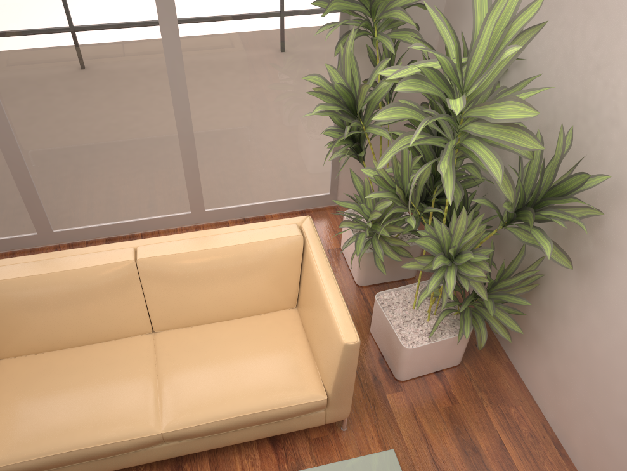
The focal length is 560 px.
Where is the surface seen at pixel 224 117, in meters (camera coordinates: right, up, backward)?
(-0.55, 0.73, -3.58)

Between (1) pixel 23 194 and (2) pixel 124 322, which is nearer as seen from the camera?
(2) pixel 124 322

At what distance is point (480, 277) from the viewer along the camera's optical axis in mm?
2348

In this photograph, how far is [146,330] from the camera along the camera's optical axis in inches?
110

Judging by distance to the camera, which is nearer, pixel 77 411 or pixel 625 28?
pixel 625 28

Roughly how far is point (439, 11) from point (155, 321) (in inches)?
75.1

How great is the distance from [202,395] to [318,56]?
2119mm

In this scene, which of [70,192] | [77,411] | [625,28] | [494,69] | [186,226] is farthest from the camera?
[186,226]

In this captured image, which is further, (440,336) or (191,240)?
(440,336)

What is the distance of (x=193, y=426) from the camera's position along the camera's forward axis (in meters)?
2.43

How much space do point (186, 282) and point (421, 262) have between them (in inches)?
43.9

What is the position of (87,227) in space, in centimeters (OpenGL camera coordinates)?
(-154, 5, -383)

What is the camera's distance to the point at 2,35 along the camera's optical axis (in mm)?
2969

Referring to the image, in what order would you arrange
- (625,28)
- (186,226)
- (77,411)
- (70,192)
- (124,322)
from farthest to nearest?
(186,226)
(70,192)
(124,322)
(77,411)
(625,28)

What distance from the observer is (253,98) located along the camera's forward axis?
3547mm

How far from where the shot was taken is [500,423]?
2915 mm

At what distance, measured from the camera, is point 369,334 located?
3349 mm

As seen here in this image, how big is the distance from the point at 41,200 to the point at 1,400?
1527mm

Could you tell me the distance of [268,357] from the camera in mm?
2693

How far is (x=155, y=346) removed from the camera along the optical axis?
9.08 ft

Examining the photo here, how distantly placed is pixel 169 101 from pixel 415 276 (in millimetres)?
1901

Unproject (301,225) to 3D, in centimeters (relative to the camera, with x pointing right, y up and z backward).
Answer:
(-6, 5, -288)

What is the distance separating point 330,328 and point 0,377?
1585 mm
